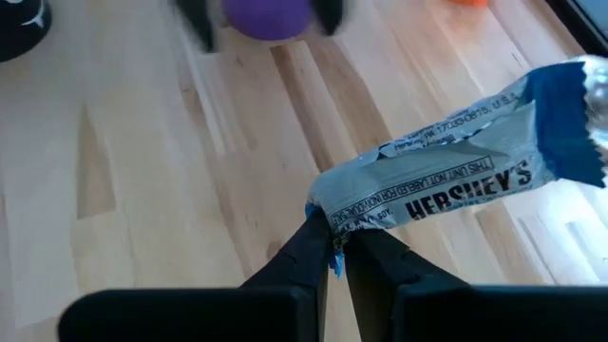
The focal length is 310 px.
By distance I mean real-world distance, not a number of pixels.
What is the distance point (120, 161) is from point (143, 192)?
3.8cm

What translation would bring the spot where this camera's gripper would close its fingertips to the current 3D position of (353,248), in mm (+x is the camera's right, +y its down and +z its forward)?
(2, 3, -22)

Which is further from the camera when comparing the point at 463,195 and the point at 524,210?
the point at 524,210

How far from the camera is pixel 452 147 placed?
8.8cm

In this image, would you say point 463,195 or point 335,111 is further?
point 335,111

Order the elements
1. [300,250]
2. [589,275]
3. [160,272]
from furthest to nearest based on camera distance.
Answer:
[589,275], [160,272], [300,250]

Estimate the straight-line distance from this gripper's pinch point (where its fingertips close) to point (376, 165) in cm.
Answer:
2.6

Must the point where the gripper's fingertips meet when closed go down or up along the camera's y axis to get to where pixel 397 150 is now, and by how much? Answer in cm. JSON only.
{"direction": "up", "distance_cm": 2.5}

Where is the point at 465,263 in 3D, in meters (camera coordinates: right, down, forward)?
(0.147, 0.088, 0.290)

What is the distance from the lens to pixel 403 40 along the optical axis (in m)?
0.379

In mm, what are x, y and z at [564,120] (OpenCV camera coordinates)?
(67, -13, 80)

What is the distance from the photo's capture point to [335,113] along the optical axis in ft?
1.082

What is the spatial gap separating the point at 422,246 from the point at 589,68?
0.234 m

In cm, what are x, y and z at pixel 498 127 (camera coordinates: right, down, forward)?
(5.2, -1.2, 8.5)

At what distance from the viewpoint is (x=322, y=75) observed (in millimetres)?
345

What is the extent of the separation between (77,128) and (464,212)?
0.384 metres

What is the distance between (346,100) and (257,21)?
126 millimetres

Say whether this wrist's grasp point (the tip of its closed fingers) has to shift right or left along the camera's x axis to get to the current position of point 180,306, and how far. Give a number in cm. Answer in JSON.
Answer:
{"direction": "left", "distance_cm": 2.5}

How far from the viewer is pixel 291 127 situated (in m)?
0.317

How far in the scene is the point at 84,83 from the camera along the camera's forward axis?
1.000ft

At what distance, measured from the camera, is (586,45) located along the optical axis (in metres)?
0.410

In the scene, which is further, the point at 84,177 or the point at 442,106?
the point at 442,106

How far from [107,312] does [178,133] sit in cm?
29.0

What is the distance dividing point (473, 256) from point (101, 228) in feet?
1.111

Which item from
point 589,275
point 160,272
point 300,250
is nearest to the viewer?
point 300,250

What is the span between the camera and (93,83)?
1.005 feet

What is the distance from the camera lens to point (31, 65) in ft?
0.998
